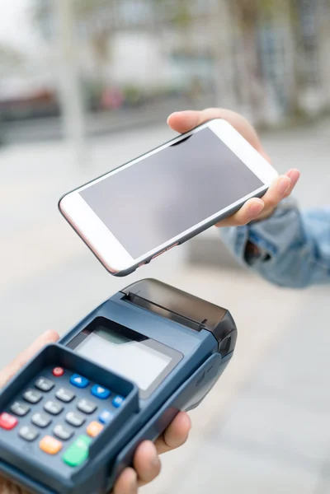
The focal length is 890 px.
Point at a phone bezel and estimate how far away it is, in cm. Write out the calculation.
Position in the image: (110, 240)
Opposite edges: (83, 240), (258, 153)
Apparent size = √((258 − 83)² + (240 − 153)²) = 195 px
Real size ≈ 14.4 cm
Distance = focal length × real size / apparent size = 890 × 14.4 / 195 = 65.7 cm
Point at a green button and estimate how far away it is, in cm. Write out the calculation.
Position in the image: (77, 452)
Opposite edges: (68, 464), (87, 437)
Apparent size = √((87 − 68)² + (464 − 437)²) = 33 px
Real size ≈ 2.1 cm
Distance = focal length × real size / apparent size = 890 × 2.1 / 33 = 56.6 cm
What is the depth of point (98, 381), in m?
0.590
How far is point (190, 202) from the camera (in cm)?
67.6
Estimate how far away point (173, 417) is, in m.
0.588
